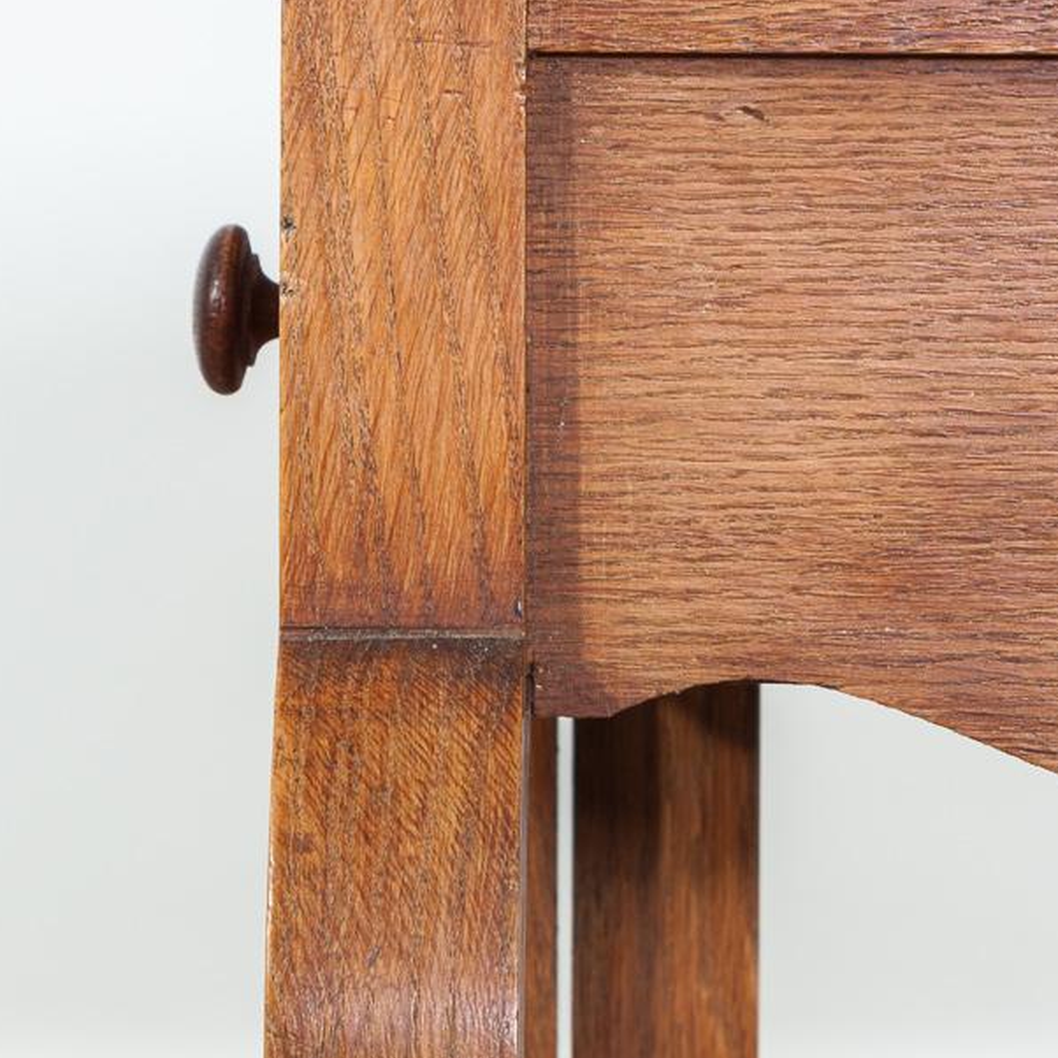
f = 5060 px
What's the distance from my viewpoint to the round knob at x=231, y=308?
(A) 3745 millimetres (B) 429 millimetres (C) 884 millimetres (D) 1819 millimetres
(C) 884 millimetres
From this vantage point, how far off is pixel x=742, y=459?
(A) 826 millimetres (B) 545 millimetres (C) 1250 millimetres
(A) 826 millimetres
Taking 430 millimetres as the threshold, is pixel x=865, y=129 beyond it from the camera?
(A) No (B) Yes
(B) Yes
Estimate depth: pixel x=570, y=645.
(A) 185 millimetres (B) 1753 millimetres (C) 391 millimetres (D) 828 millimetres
(D) 828 millimetres
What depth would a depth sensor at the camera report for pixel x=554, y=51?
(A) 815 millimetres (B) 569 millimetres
(A) 815 millimetres
